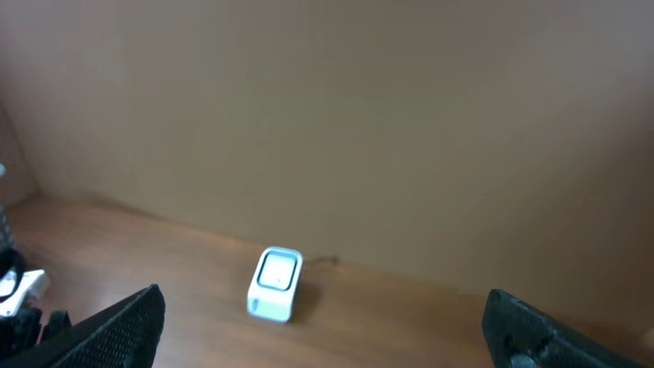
the depth at the spot at (189, 207)? Round it.
=> 34 inches
Tell me the distance from the viewpoint to the spot at (264, 139). Round it.
=> 28 inches
Depth reading at the spot at (520, 144)? Round it.
=> 22 inches
Which of the spot at (635, 234) and the spot at (38, 340) is at the greater distance from the camera?
=> the spot at (635, 234)
